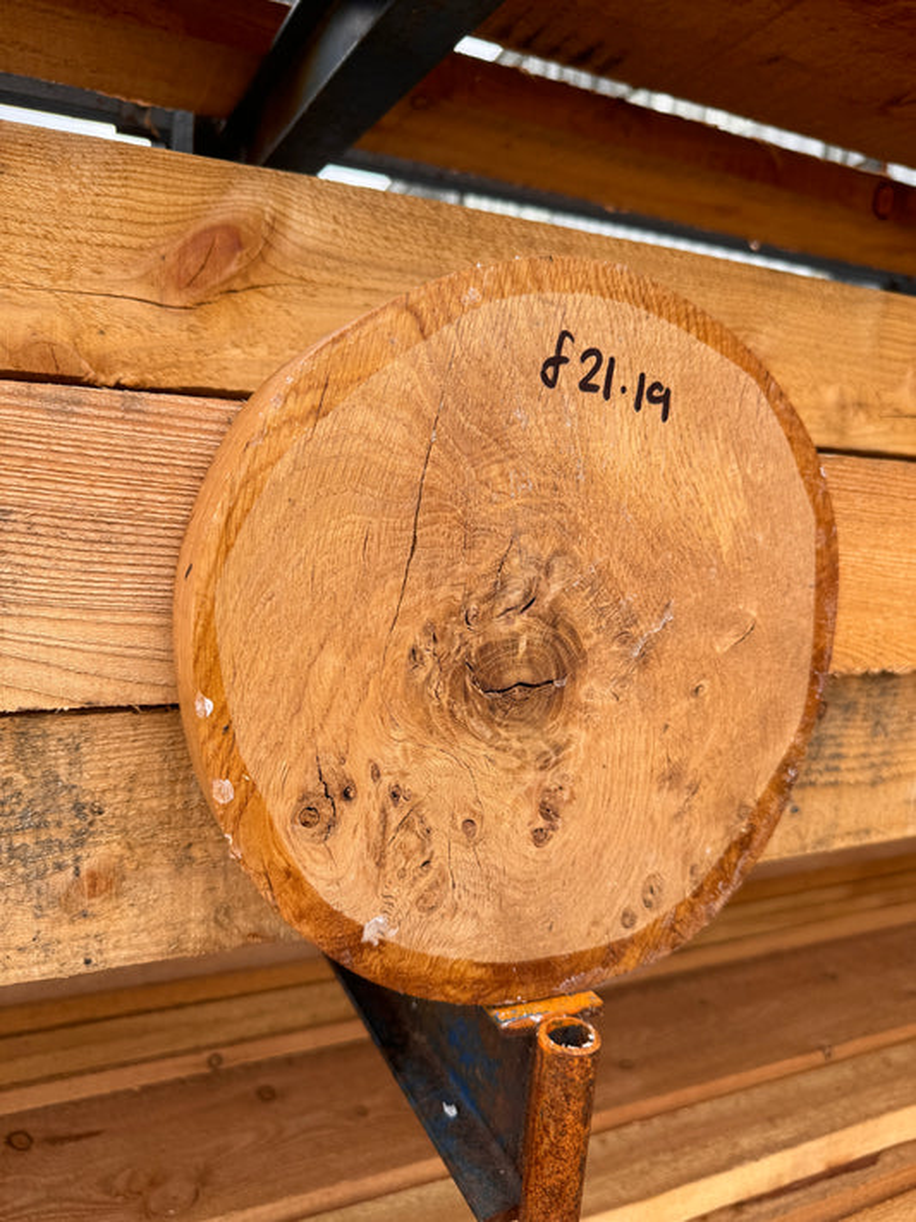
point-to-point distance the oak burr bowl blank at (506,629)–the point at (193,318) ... 20.4 cm
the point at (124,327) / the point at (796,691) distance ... 30.1 cm
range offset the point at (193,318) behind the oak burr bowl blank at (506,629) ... 10.0 cm
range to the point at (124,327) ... 54.9 cm
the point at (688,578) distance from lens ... 49.2 cm
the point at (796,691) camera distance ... 52.3 cm
